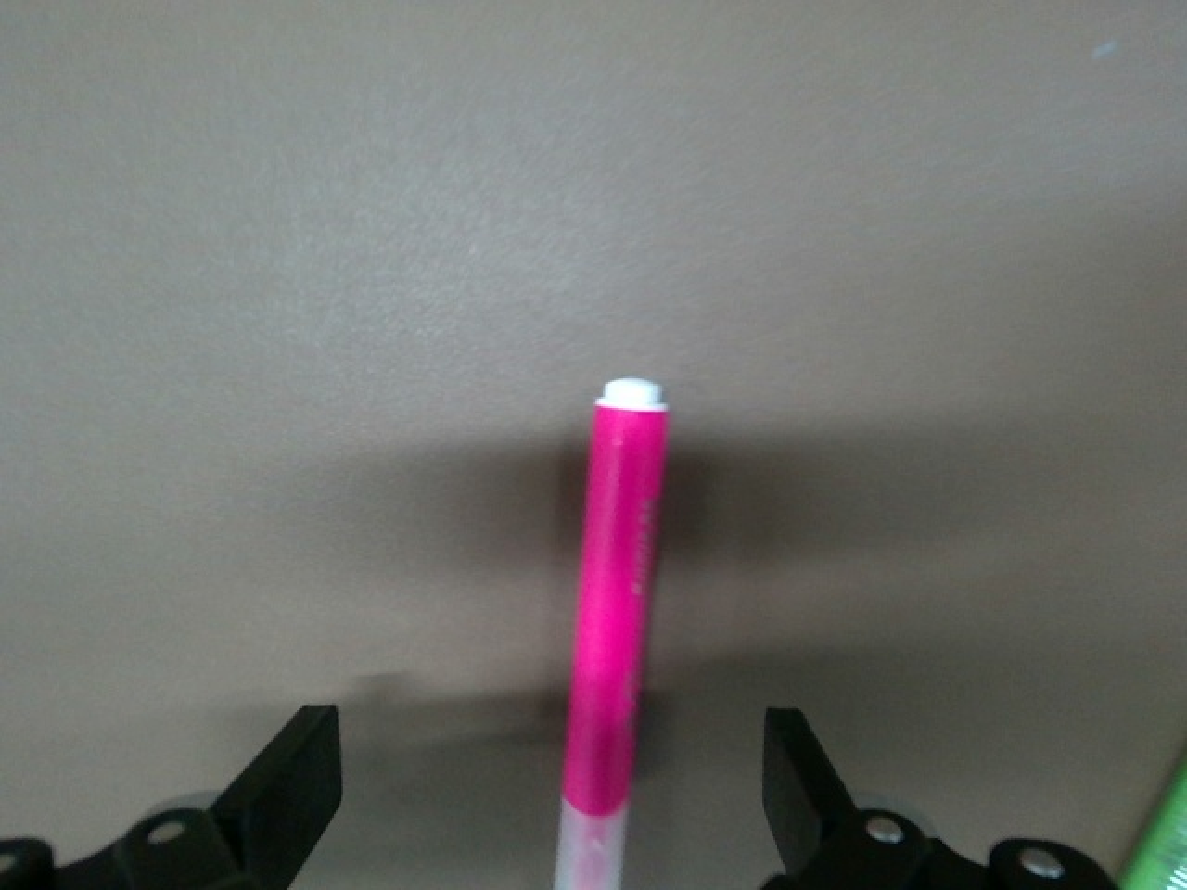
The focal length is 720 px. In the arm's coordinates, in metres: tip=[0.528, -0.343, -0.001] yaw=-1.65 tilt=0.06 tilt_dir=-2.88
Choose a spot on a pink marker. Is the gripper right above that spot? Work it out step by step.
Pink marker: at (614, 629)
Where the gripper would land: (555, 714)
Error right in the picture ~ 0.014 m
Error up in the picture ~ 0.025 m
Picture right, in the arm's axes = (cos(yaw), sin(yaw)) = (cos(-1.65), sin(-1.65)) = (-0.079, -0.997)
Picture up, in the arm's axes = (-sin(yaw), cos(yaw)) = (0.997, -0.079)
Move = error right * picture right + error up * picture up = 0.014 * (-0.079, -0.997) + 0.025 * (0.997, -0.079) = (0.024, -0.016) m
Target = tip + move = (0.528, -0.343) + (0.024, -0.016) = (0.552, -0.359) m
Length of the move = sqrt(0.024**2 + (-0.016)**2) = 0.029 m
Lined up (within 0.02 m)? 0.029 >= 0.02, so no
